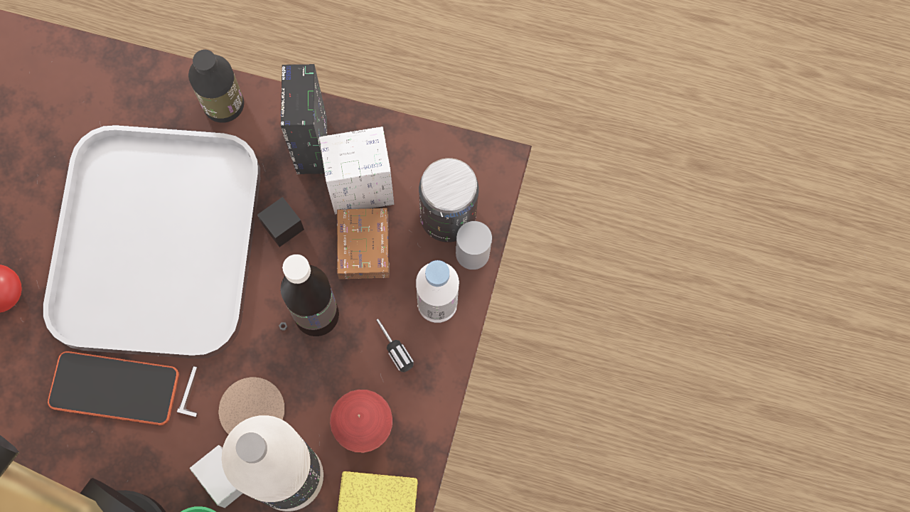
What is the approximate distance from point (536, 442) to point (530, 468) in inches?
2.10

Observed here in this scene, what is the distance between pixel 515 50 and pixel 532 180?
31.6 cm

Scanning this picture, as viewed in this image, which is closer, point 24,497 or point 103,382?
point 24,497

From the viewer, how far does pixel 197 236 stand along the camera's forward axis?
151.8 cm

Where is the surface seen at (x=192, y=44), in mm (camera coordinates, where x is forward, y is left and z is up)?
(2506, 593, 478)

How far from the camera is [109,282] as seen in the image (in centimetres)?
149.7

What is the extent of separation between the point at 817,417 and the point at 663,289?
1.337 feet

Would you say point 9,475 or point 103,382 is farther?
point 103,382

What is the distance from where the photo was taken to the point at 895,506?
7.337ft

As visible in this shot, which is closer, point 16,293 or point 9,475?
point 9,475

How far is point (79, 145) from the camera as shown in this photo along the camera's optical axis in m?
1.531

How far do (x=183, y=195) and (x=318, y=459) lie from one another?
416mm

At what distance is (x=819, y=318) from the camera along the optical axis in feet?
7.698

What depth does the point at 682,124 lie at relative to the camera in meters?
2.469

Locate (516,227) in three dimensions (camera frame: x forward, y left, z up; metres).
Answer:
(2.393, -0.133, 0.061)

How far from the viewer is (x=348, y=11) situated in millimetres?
2536

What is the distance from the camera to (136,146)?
155.5cm
